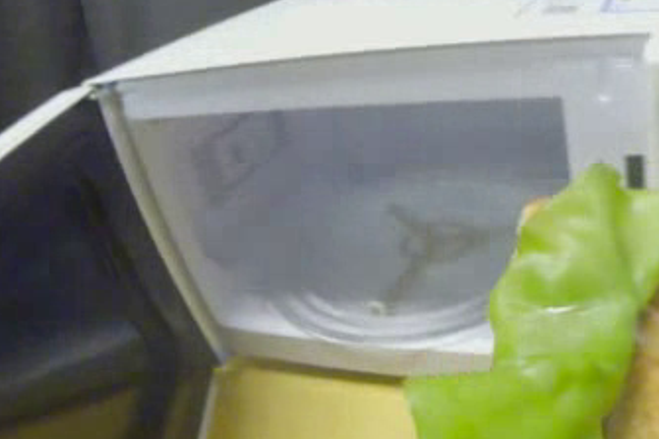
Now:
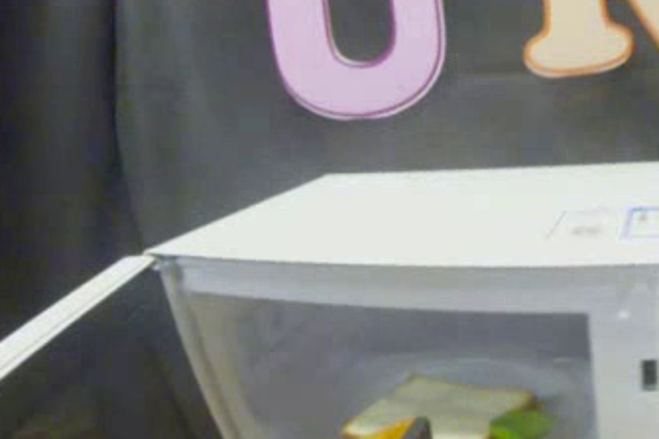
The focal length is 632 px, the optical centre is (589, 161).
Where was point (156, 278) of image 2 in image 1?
[94, 109]
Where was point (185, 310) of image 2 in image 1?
[129, 144]
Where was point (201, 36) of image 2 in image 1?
out of view
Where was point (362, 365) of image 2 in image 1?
[331, 201]
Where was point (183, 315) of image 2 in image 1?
[127, 151]
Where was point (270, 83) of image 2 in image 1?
out of view
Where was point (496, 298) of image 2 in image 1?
[459, 85]
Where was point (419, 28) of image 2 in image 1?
out of view
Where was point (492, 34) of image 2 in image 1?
out of view
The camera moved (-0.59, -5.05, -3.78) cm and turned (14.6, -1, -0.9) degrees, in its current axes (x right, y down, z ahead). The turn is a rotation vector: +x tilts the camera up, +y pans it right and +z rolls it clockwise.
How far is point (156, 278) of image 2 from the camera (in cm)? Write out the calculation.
In image 1: (94, 109)
Lens distortion: too large to triangulate
Depth ≈ 33.6 cm
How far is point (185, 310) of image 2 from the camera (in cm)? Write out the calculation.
In image 1: (129, 144)
Lens distortion: too large to triangulate
Depth ≈ 35.4 cm
